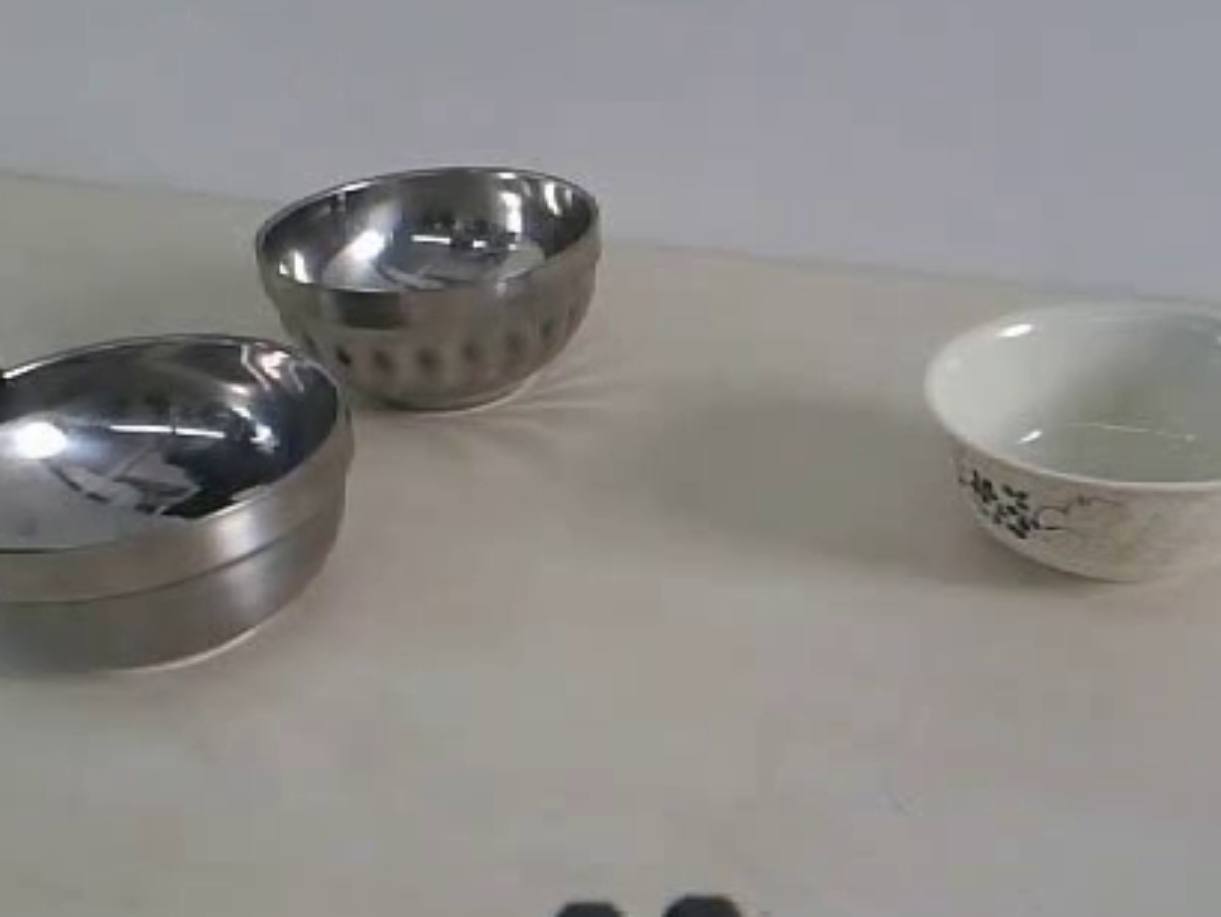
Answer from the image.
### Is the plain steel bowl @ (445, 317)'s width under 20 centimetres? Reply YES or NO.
YES.

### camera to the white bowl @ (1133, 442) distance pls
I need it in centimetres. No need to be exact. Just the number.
51

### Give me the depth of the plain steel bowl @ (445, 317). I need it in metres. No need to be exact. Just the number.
0.54

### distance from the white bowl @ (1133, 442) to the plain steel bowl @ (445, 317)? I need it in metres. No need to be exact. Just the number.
0.25

